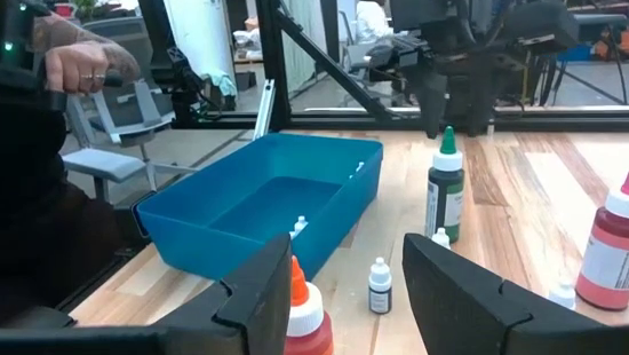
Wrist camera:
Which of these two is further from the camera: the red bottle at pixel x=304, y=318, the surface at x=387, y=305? surface at x=387, y=305
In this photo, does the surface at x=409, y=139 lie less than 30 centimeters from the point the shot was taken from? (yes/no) No
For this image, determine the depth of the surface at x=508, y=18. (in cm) 30.8
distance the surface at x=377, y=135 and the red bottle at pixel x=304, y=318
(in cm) 55.8
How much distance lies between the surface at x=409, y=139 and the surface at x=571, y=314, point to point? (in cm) 63.6
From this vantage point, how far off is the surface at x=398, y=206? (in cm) 46.5
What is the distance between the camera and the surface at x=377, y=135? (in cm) 71.1
